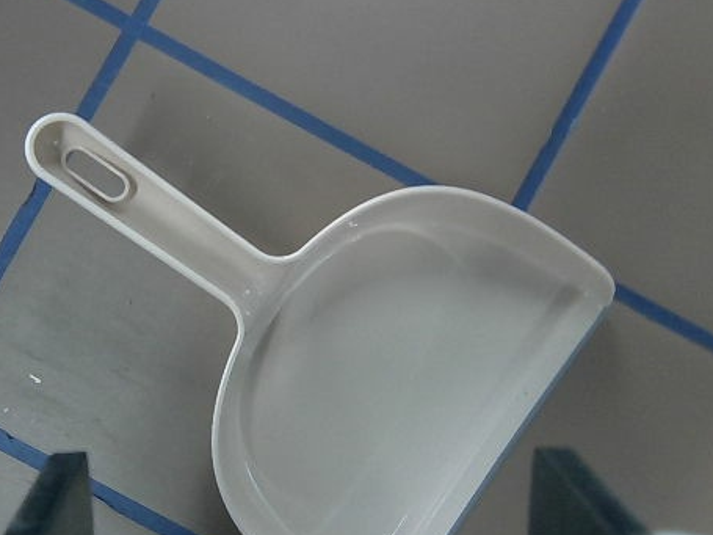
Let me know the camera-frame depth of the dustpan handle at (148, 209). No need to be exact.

approximately 35 cm

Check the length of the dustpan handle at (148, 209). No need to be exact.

approximately 13 cm

